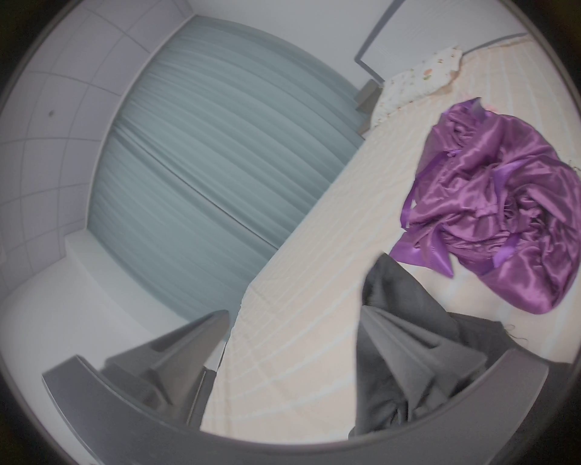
Looking at this photo, what's the depth of point (321, 149) (meters)?
Answer: Approximately 1.26 m
From this vantage point, how far off is point (231, 253) (meters)?
Answer: Approximately 1.50 m
Give the depth of point (258, 347) relative to the camera. I need it in meters.
Answer: Approximately 0.45 m
